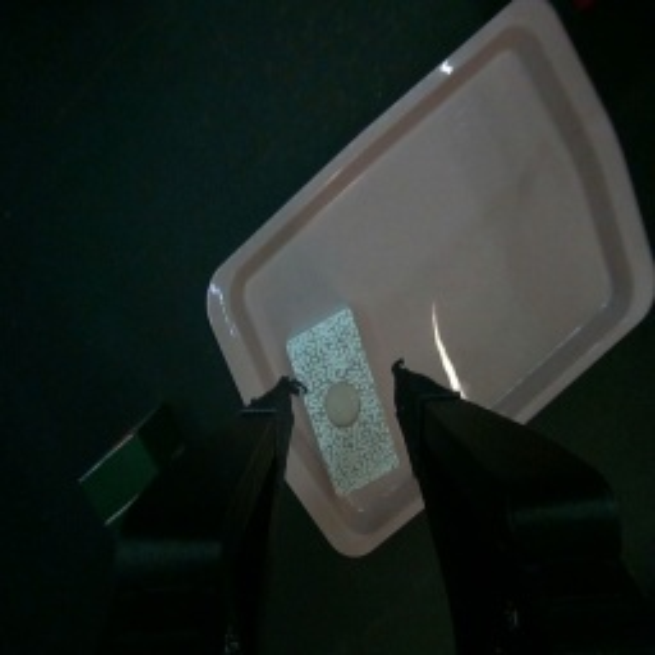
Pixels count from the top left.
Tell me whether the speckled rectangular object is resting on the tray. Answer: Yes, the speckled rectangular object is resting on the tray.
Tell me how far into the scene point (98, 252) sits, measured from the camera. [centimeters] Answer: 24.1 cm.
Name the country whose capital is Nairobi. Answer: Kenya
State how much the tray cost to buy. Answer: Can't tell from the photo.
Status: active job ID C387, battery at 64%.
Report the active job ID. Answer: C387
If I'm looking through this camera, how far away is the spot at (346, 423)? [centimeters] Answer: 23.1 cm.
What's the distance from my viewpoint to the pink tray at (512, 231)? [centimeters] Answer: 24.3 cm.
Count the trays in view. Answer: There is one tray in view.
